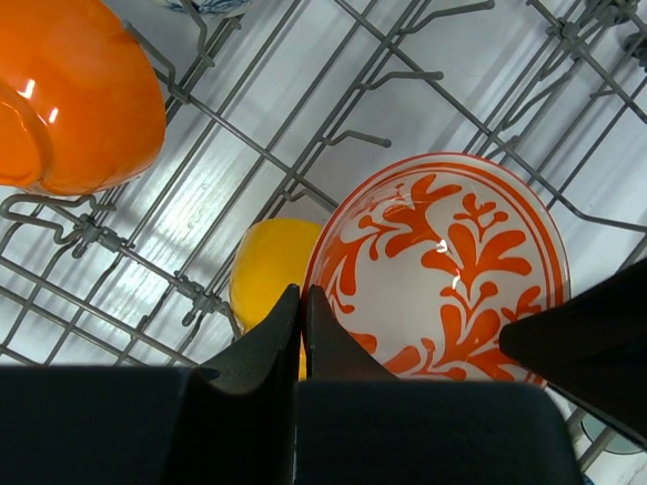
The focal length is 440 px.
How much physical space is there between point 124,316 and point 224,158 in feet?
0.466

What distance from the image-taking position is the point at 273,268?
23.2 centimetres

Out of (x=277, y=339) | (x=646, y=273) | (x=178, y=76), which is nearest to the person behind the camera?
(x=277, y=339)

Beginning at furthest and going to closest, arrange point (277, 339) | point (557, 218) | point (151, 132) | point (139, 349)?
1. point (557, 218)
2. point (139, 349)
3. point (151, 132)
4. point (277, 339)

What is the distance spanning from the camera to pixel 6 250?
302 millimetres

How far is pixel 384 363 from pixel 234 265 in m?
0.108

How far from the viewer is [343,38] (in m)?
0.309

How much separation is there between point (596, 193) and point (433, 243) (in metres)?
0.255

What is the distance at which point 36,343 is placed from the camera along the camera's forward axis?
1.055 feet

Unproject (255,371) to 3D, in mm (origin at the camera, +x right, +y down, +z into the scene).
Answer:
(-12, 23, 76)

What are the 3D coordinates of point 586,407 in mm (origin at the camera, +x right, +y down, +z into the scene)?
(92, 58, 150)

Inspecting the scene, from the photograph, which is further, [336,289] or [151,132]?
[151,132]

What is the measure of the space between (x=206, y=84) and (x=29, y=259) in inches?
6.94

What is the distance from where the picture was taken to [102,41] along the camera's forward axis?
0.633ft

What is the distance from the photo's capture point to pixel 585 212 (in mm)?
375

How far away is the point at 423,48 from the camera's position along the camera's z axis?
0.325m

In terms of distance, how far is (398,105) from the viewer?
0.330 metres

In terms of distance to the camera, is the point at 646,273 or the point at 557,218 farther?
the point at 557,218

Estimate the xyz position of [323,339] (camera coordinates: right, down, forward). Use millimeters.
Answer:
(0, 21, 96)

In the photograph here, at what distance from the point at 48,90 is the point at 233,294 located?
0.133 meters

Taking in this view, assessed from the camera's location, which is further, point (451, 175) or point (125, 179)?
point (125, 179)

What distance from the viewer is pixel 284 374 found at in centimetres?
7.5

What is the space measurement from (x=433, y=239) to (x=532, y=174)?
19.2 cm
